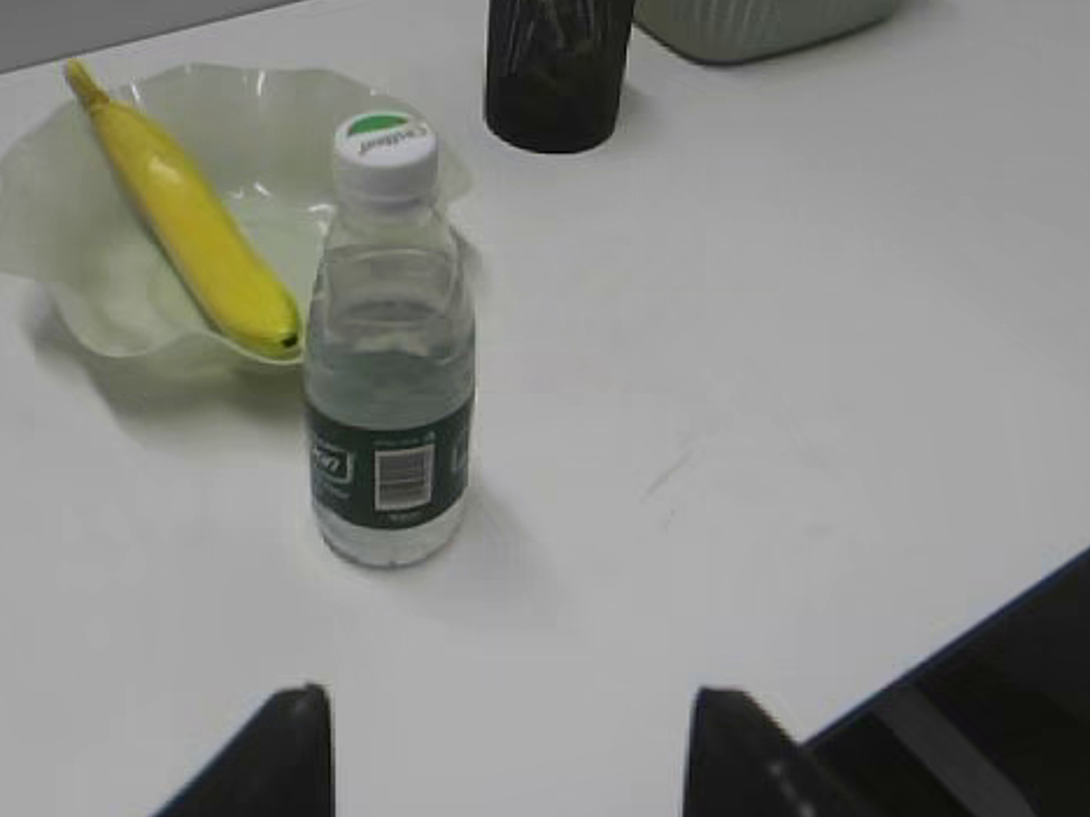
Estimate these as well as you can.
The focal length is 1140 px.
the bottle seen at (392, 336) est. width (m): 0.054
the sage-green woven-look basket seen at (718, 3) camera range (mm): 679
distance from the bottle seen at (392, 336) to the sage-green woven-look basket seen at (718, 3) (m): 0.426
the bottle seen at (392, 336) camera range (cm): 36.3
